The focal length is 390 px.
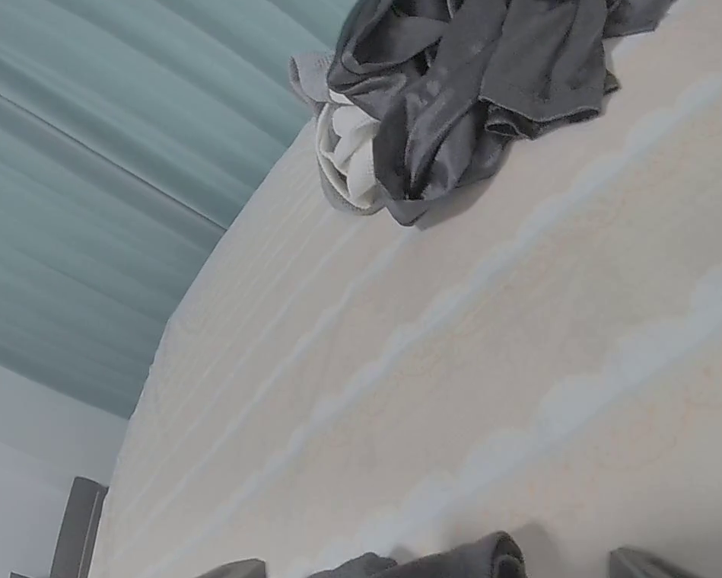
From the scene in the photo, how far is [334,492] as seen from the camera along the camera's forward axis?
0.165 m

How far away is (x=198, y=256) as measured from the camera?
172.7 cm

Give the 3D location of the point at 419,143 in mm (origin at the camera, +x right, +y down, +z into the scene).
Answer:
(29, -76, 203)

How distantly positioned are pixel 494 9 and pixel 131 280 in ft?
6.424

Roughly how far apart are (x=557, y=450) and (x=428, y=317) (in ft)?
0.298

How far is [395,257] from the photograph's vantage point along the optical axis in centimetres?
23.2

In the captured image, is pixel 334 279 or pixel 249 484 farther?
pixel 334 279

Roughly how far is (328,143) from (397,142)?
3.84 inches

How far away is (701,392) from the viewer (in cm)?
7.1

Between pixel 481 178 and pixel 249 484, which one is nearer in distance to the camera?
pixel 481 178

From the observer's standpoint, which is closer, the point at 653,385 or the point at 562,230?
the point at 653,385

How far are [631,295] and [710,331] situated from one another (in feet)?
0.090

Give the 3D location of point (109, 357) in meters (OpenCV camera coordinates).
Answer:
(-1.424, 0.328, 2.052)

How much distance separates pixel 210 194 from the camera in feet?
5.145

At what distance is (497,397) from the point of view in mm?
122

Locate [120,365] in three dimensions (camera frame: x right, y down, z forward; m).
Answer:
(-1.388, 0.384, 2.096)

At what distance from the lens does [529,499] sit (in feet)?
0.304

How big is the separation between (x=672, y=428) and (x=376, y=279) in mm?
181

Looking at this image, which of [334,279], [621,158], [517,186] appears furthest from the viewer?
[334,279]

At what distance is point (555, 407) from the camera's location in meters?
0.103

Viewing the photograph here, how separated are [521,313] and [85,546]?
2.736 metres

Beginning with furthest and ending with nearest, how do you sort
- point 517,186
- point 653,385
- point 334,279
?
point 334,279 → point 517,186 → point 653,385

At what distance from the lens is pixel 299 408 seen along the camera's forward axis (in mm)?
234
